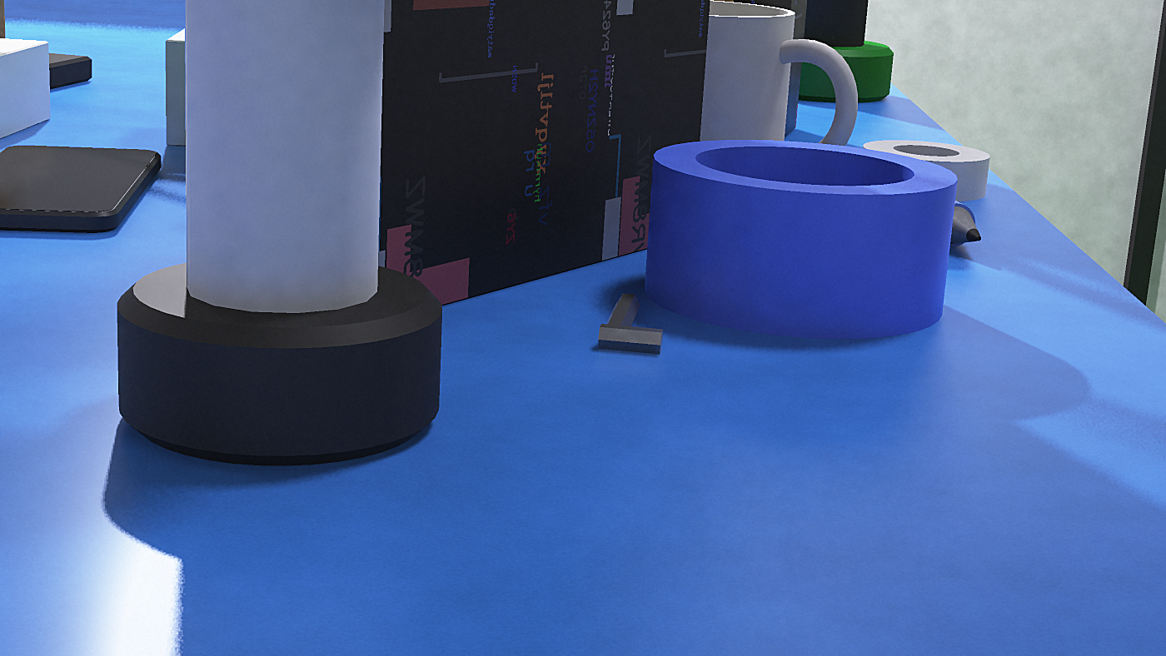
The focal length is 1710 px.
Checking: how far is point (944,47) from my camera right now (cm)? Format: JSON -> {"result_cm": 381.5}
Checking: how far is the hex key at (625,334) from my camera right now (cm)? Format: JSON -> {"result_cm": 52.9}
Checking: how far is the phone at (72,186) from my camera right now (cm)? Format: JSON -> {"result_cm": 68.8}
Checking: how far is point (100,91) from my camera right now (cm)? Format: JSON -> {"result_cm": 100.3}
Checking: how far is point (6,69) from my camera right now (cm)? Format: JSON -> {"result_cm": 83.0}
